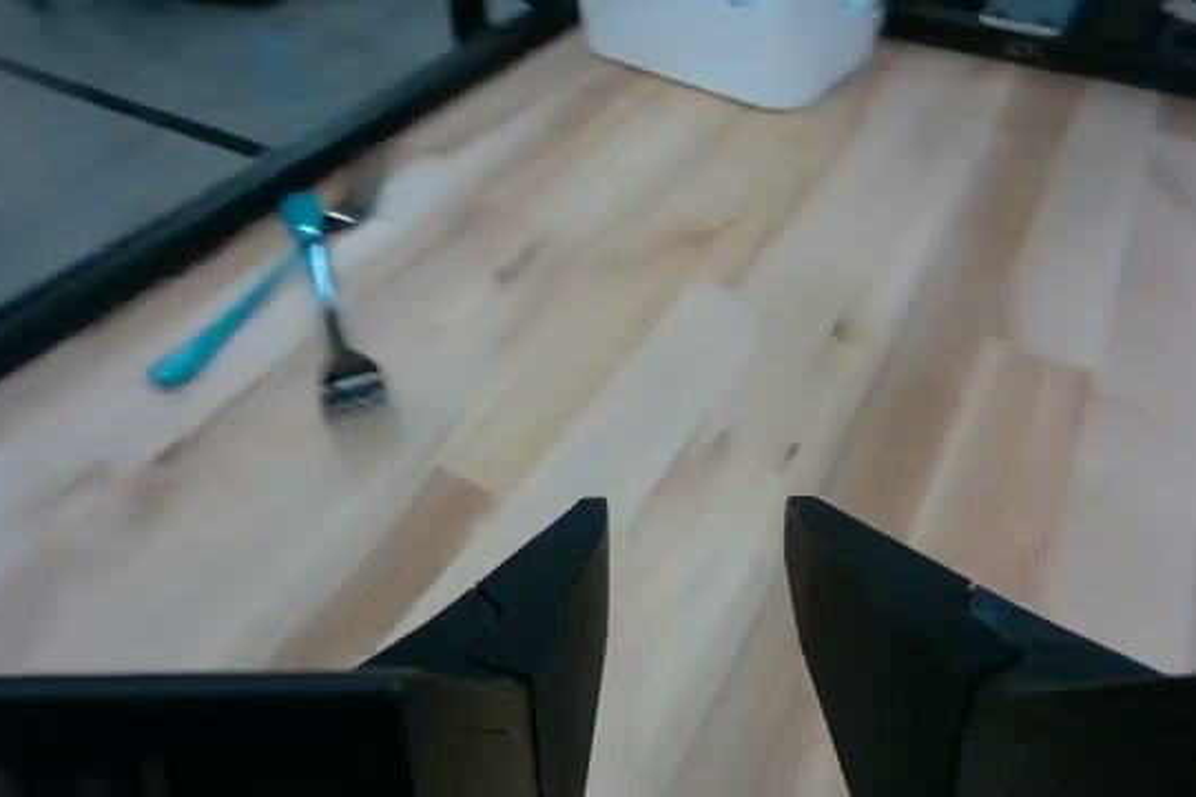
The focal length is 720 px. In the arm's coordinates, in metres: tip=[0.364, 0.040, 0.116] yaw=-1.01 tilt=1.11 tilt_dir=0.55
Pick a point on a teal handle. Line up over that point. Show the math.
Teal handle: at (184, 364)
Going straight down, the gripper lands at: (663, 782)
Error right in the picture ~ -0.204 m
Error up in the picture ~ 0.167 m
Picture right, in the arm's axes = (cos(yaw), sin(yaw)) = (cos(-1.01), sin(-1.01)) = (0.532, -0.847)
Picture up, in the arm's axes = (-sin(yaw), cos(yaw)) = (0.847, 0.532)
Move = error right * picture right + error up * picture up = -0.204 * (0.532, -0.847) + 0.167 * (0.847, 0.532) = (0.033, 0.262) m
Goal = tip + move = (0.364, 0.040) + (0.033, 0.262) = (0.397, 0.302) m
Distance to move = sqrt(0.033**2 + 0.262**2) = 0.264 m
Lined up already (within 0.02 m)? 0.264 >= 0.02, so no
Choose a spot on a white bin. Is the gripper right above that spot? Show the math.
White bin: at (765, 52)
Going straight down, the gripper lands at: (663, 782)
Error right in the picture ~ 0.072 m
Error up in the picture ~ 0.389 m
Picture right, in the arm's axes = (cos(yaw), sin(yaw)) = (cos(-1.01), sin(-1.01)) = (0.532, -0.847)
Picture up, in the arm's axes = (-sin(yaw), cos(yaw)) = (0.847, 0.532)
Move = error right * picture right + error up * picture up = 0.072 * (0.532, -0.847) + 0.389 * (0.847, 0.532) = (0.368, 0.146) m
Goal = tip + move = (0.364, 0.040) + (0.368, 0.146) = (0.732, 0.186) m
Distance to move = sqrt(0.368**2 + 0.146**2) = 0.396 m
Lined up (within 0.02 m)? 0.396 >= 0.02, so no
